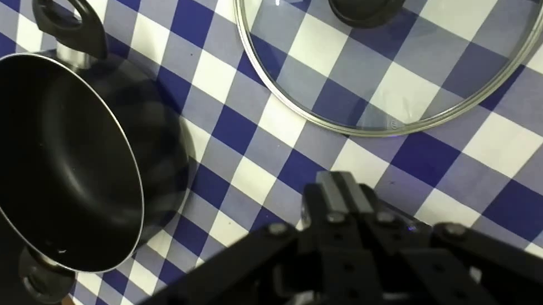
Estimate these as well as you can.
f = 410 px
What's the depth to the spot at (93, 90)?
14.3 inches or so.
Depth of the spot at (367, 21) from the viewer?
12.8 inches.
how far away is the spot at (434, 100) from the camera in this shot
Close to 14.0 inches.
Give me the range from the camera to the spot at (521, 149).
13.4 inches or so.
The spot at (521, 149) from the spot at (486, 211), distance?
Somewhere around 2.5 inches.
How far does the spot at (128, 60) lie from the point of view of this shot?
18.7 inches.
